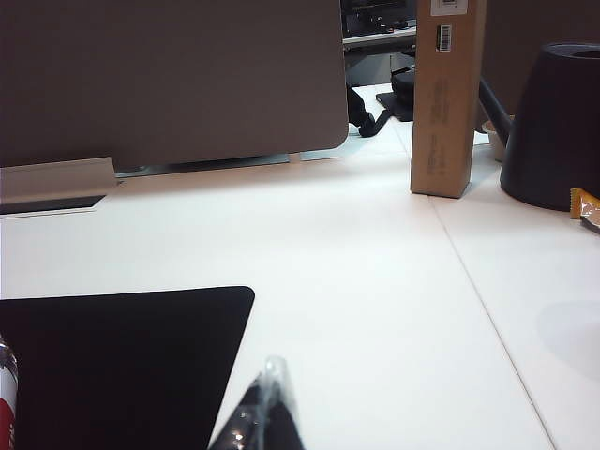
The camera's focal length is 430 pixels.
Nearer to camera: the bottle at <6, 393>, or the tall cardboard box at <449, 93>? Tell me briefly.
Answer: The bottle, I think.
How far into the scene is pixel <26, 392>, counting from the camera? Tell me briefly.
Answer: It's 327 mm away.
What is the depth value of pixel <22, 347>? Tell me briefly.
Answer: Roughly 378 mm.
